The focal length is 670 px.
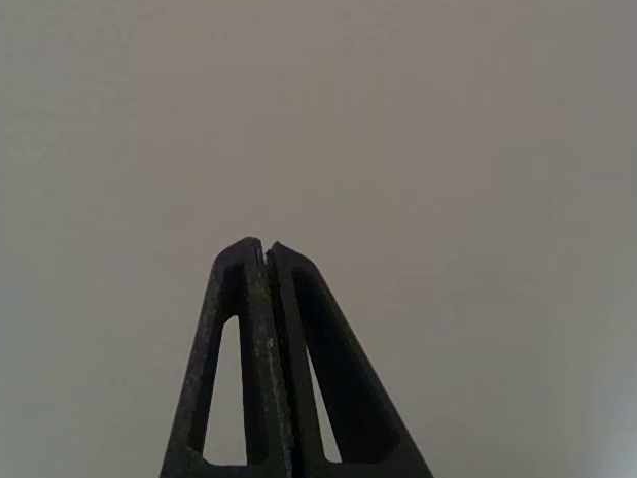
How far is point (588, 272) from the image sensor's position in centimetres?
60.2

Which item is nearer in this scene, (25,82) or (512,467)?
(25,82)

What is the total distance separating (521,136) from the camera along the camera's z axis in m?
0.529

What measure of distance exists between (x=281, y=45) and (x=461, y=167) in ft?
0.552

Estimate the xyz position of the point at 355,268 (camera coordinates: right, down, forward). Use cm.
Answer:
(3.0, 2.7, 60.1)

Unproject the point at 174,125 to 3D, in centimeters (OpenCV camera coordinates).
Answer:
(-11.0, -8.6, 50.8)

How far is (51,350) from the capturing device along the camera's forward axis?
0.640 m

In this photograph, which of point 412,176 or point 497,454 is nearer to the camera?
point 412,176

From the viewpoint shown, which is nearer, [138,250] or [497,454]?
[138,250]

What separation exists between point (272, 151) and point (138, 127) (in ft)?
0.343

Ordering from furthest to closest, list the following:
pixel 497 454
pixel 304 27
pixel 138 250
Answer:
pixel 497 454
pixel 138 250
pixel 304 27

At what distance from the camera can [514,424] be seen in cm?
72.3

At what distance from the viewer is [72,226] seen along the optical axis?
55.4 cm

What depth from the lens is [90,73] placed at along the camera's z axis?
477mm

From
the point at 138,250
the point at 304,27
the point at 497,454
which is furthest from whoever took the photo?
the point at 497,454

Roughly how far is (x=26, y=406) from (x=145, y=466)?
0.521 ft

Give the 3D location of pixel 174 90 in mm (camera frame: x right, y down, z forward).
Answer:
(-106, -109, 491)

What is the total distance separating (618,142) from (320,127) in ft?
0.700

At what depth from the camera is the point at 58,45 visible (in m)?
0.462

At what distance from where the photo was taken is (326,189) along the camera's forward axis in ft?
1.815

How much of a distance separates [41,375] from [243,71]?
1.277 feet

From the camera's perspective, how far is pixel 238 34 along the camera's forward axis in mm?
473

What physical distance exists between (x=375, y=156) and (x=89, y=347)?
335 millimetres
